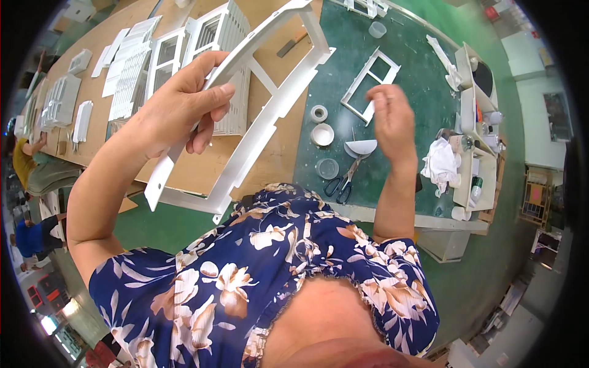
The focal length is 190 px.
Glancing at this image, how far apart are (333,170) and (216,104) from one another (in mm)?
467

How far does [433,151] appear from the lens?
609mm

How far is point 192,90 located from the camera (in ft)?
0.435

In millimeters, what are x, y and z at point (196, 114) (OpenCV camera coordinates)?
(-78, -57, 133)

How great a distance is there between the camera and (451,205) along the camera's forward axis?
683mm

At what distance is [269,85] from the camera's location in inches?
8.50

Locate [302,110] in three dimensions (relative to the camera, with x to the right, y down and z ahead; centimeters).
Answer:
(3.7, -23.5, 57.1)

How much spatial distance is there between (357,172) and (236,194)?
1.336 feet

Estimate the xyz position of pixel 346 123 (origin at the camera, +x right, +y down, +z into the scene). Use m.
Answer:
(0.187, -0.205, 0.591)

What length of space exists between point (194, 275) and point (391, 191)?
310mm

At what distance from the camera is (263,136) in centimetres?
25.1

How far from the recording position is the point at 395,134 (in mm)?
212

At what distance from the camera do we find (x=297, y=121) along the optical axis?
576 mm

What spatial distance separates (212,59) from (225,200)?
18.1 cm

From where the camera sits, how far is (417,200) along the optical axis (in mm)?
656

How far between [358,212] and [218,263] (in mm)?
536

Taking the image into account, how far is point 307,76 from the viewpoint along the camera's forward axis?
0.250 meters

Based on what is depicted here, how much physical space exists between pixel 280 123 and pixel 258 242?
43.0 centimetres
